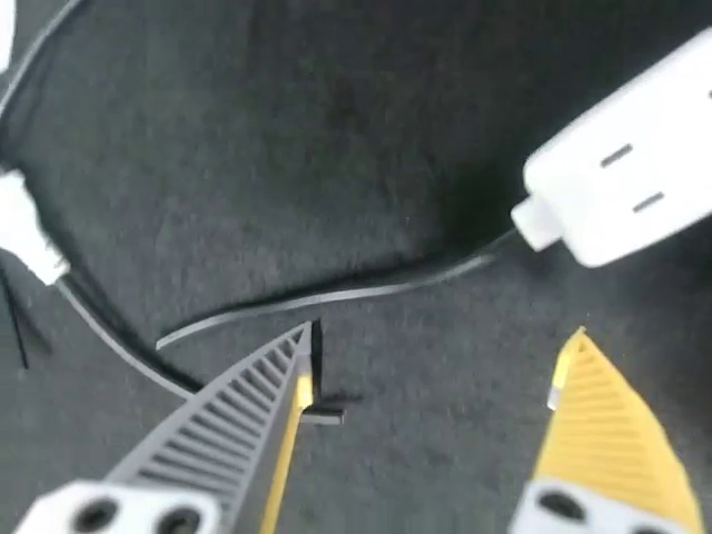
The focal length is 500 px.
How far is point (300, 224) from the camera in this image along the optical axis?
0.527 ft

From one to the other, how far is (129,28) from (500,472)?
0.18 meters

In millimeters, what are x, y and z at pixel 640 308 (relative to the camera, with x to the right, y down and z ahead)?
(77, 12, 133)

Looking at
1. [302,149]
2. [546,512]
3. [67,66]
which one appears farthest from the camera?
[67,66]

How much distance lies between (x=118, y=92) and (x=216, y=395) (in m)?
0.12

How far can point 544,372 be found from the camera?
0.15 m

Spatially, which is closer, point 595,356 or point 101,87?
point 595,356

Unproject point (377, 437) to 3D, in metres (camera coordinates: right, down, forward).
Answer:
(0.012, 0.061, 0.175)

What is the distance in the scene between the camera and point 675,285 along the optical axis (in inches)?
5.05

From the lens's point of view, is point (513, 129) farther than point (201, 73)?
No

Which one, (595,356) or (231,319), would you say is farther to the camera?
(231,319)

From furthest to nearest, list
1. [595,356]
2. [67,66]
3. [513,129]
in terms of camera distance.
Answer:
[67,66] → [513,129] → [595,356]

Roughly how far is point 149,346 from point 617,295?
0.17 meters

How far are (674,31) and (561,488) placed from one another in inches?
4.05

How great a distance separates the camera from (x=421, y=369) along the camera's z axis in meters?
0.16

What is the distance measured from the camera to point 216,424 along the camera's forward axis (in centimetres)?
9.2

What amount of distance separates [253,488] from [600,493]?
0.05 metres

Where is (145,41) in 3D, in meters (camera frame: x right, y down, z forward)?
(-0.063, -0.070, 0.161)

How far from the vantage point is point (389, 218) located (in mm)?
150

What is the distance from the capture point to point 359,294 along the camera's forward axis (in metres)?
0.16

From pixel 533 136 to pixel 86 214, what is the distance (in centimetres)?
15.9

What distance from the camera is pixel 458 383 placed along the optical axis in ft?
0.52

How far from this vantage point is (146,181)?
177 mm
